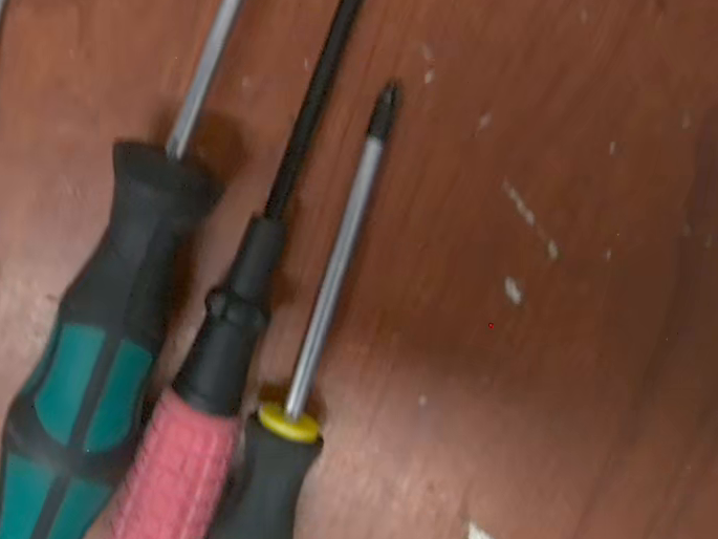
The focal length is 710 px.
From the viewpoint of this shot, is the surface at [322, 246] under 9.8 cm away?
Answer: no
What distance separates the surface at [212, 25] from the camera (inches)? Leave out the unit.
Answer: 5.9
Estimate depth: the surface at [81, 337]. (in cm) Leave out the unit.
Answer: 14.5
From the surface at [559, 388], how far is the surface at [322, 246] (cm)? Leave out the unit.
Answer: 6.0
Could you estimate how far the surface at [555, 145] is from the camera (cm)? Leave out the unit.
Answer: 16.2
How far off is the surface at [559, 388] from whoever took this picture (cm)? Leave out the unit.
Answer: 17.1
